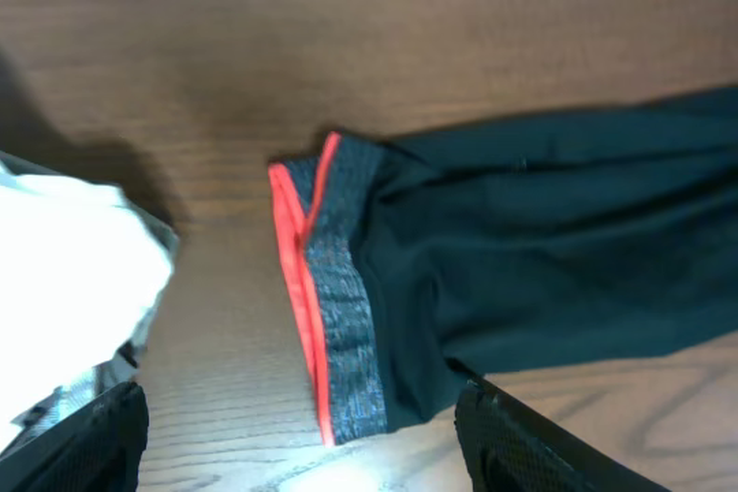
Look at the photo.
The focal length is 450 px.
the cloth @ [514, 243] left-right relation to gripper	right
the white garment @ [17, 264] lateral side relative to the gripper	left
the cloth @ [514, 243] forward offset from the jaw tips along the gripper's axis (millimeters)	239
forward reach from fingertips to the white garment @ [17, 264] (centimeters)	12.4
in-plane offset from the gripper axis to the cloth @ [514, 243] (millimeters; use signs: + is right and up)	(164, -77)
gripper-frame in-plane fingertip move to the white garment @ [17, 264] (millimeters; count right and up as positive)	(-144, -34)
